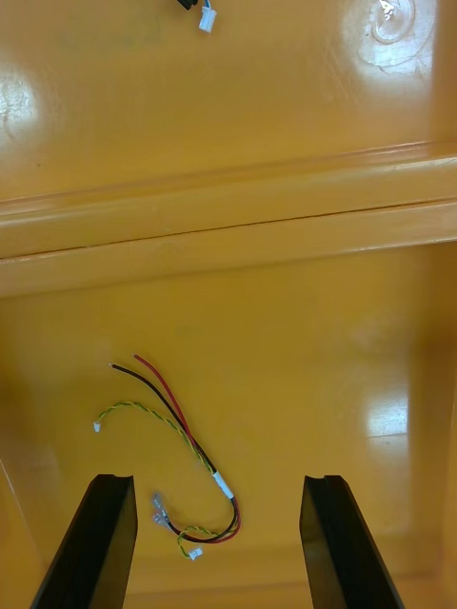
**Could you estimate how far the spot at pixel (279,237) is from the camera?
(1) 0.24 m
(2) 0.14 m**
(2)

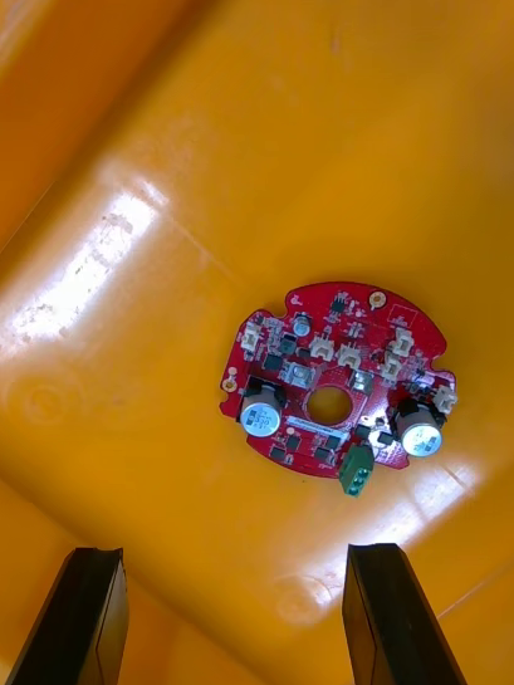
**Could you estimate how far the spot at pixel (146,464) is from the camera?
(1) 0.07 m
(2) 0.04 m
(3) 0.12 m
(4) 0.23 m**
(4)

